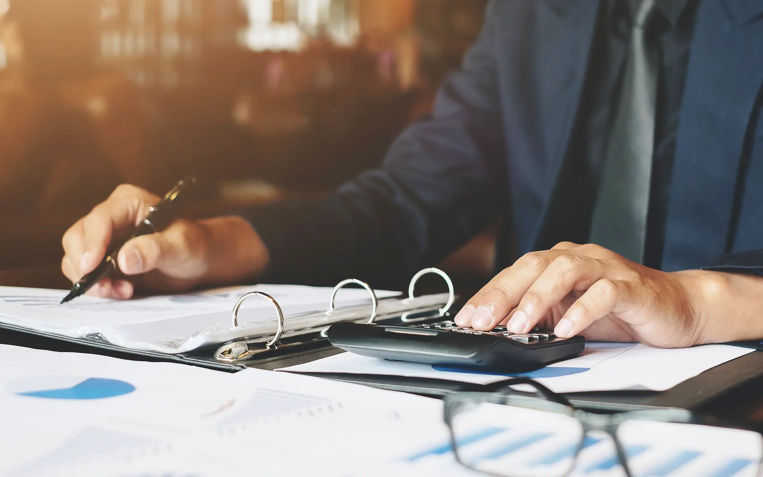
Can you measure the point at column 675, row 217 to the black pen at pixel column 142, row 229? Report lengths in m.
0.516 m.

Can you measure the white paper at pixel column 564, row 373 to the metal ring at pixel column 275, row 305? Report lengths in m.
0.172 m.

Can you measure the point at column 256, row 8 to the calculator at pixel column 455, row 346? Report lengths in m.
0.718 m.

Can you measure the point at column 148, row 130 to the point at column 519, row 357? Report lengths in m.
0.591 m.

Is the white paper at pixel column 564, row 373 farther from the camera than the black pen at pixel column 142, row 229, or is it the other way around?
The black pen.

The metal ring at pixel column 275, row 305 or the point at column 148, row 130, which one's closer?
The metal ring at pixel column 275, row 305.

